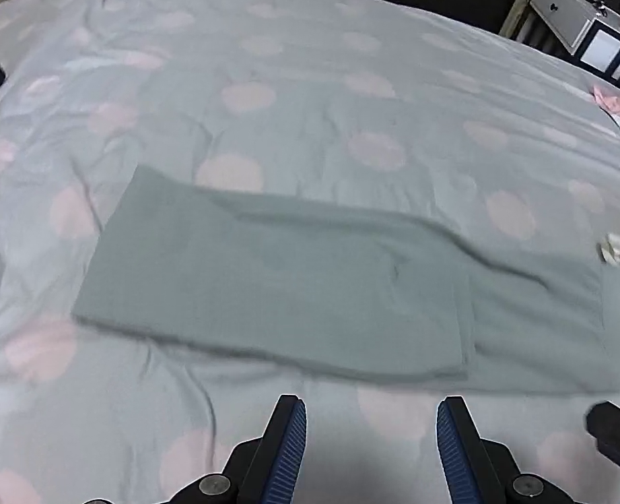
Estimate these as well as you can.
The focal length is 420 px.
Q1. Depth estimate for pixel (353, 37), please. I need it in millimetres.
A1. Around 637 millimetres.

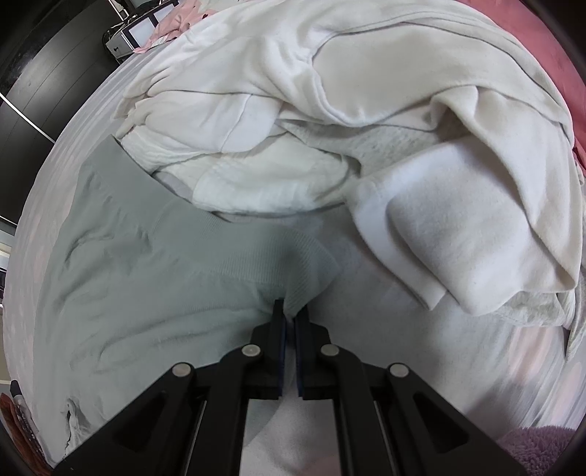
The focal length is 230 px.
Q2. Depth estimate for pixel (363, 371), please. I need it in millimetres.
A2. Around 64 millimetres.

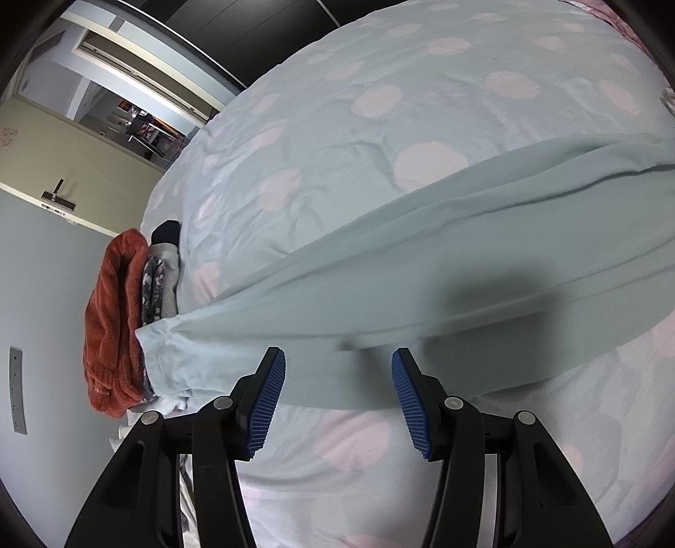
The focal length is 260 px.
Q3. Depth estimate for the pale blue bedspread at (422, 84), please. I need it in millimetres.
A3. Around 234 millimetres.

